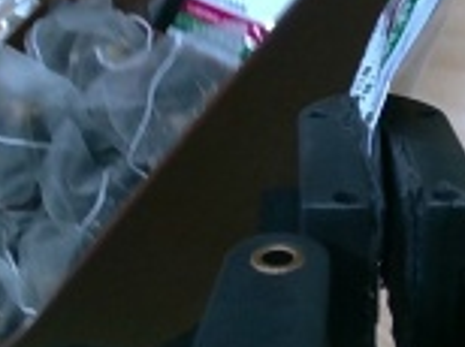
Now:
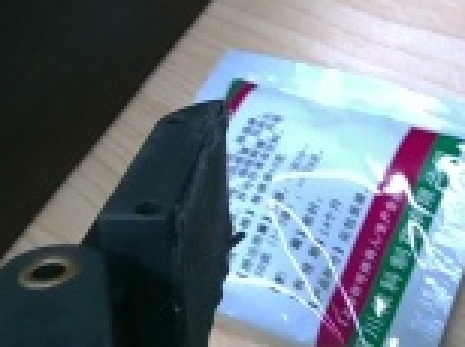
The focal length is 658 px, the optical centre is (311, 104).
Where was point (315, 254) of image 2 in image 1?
hidden
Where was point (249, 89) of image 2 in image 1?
hidden
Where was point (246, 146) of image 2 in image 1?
hidden
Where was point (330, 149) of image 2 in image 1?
out of view
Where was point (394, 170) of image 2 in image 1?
out of view
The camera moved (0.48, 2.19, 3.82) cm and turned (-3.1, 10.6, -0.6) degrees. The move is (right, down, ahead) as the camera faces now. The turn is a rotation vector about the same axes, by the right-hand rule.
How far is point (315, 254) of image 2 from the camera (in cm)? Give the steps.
In image 1: hidden, so can't triangulate
Estimated depth ≈ 14.2 cm
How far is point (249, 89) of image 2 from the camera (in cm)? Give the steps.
In image 1: hidden, so can't triangulate
Estimated depth ≈ 17.4 cm
